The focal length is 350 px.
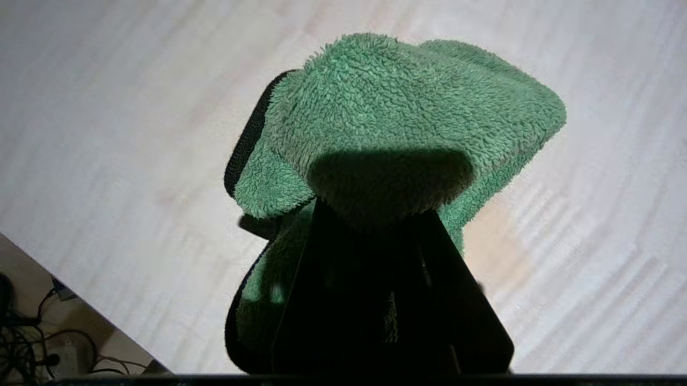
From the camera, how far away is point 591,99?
18.9 centimetres

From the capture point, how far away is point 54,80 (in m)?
0.219

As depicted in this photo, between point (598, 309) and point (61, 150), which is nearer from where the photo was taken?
point (598, 309)

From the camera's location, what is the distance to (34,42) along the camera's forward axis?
22.2 centimetres

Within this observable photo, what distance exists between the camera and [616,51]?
0.626 ft

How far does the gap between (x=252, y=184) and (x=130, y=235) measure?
0.129 meters

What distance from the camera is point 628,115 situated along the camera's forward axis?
0.187 m

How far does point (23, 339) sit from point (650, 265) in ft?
5.047

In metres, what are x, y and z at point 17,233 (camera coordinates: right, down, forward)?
(-0.202, 0.024, 0.212)

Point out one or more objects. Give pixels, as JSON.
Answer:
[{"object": "green fleece cloth", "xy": [408, 107]}]

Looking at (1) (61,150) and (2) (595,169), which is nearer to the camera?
(2) (595,169)

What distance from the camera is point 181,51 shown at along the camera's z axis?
0.212 m

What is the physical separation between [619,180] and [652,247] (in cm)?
3.8

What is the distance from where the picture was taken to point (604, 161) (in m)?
0.186

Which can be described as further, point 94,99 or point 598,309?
point 94,99

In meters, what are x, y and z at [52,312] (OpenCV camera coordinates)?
(-0.951, 0.385, 1.117)

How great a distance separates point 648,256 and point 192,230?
25.1cm

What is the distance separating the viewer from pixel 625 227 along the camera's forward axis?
0.182 m
